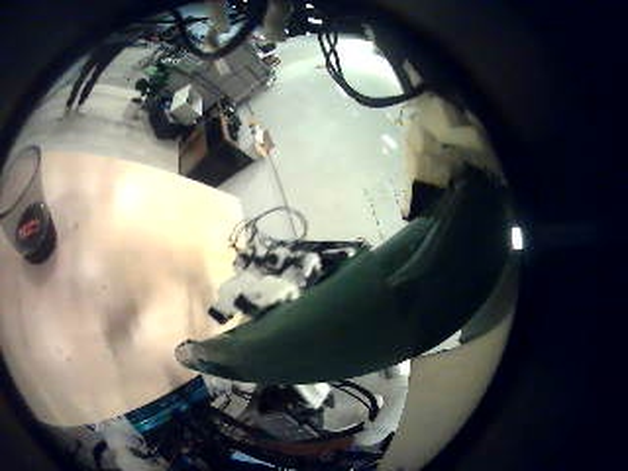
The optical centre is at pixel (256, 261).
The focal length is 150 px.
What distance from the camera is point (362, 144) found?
781mm

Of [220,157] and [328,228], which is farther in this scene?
[220,157]

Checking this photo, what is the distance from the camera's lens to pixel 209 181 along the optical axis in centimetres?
143.9

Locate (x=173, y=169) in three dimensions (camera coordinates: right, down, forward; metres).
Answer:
(-0.903, -1.005, 1.313)

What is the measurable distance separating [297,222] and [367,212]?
1.779 feet

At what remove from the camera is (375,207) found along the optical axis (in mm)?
811

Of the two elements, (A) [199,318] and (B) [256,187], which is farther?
(B) [256,187]

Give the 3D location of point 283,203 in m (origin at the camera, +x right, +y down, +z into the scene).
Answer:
(0.235, -0.494, 1.188)

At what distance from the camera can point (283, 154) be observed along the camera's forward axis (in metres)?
1.14

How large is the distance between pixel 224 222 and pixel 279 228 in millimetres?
625

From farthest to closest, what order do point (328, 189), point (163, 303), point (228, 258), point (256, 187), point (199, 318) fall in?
point (256, 187)
point (328, 189)
point (228, 258)
point (199, 318)
point (163, 303)

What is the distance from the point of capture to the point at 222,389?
44.4cm

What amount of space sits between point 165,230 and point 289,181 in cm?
108.2

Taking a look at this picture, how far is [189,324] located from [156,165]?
158.7 centimetres

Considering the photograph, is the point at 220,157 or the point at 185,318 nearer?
the point at 185,318

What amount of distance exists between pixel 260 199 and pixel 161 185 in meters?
0.99

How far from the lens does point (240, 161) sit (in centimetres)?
125.9

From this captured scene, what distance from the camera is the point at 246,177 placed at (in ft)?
4.50

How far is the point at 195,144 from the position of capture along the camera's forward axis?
3.811 feet

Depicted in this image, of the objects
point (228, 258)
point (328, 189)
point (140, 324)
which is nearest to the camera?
point (140, 324)

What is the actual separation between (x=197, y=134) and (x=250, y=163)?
2.191 ft

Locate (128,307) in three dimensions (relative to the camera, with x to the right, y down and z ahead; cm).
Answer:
(-33.4, 12.1, 29.7)

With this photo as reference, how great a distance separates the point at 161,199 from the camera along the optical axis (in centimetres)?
44.7
